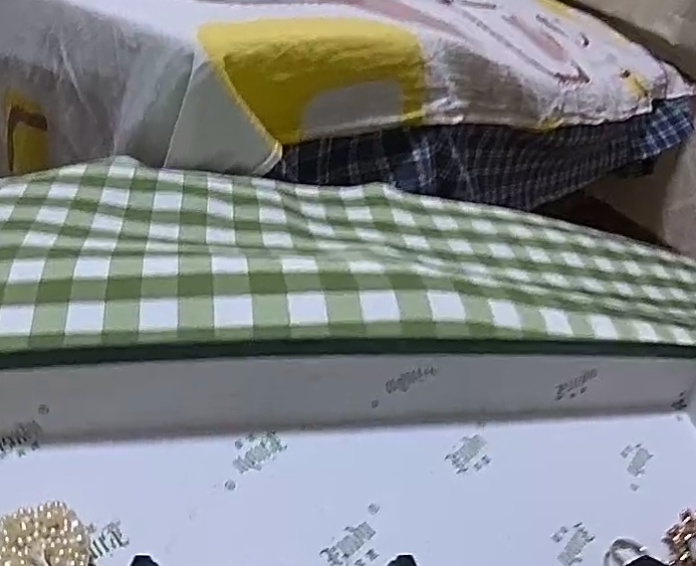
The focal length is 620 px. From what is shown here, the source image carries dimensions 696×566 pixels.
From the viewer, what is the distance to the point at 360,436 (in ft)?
0.657

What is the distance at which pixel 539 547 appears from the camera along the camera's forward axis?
17.8cm

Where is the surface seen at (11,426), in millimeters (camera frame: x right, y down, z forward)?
(-103, 41, 166)

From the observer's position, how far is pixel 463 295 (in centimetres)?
26.3

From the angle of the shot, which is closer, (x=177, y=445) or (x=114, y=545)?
(x=114, y=545)

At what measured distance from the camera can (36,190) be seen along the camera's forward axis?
0.303 meters

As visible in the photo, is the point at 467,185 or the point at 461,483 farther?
the point at 467,185

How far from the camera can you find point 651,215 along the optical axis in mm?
1574

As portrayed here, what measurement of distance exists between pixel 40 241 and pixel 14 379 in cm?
11.7

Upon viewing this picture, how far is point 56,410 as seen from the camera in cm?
16.8

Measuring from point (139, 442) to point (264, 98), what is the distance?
0.909ft

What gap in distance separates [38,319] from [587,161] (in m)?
0.956

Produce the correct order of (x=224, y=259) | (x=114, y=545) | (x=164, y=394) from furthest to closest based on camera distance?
(x=224, y=259) → (x=164, y=394) → (x=114, y=545)

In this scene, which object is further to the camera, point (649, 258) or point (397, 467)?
point (649, 258)

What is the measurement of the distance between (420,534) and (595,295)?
0.241 meters

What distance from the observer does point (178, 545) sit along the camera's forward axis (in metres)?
0.153

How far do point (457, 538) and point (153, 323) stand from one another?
135mm

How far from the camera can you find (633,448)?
0.226 metres

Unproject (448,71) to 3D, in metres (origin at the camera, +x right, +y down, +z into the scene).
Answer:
(0.095, -0.199, 0.551)

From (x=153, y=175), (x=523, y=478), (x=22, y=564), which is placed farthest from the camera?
(x=153, y=175)

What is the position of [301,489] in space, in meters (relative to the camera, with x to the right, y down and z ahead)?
(-0.014, 0.062, 0.179)

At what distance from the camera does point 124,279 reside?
0.241 meters

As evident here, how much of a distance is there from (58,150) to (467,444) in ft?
1.398
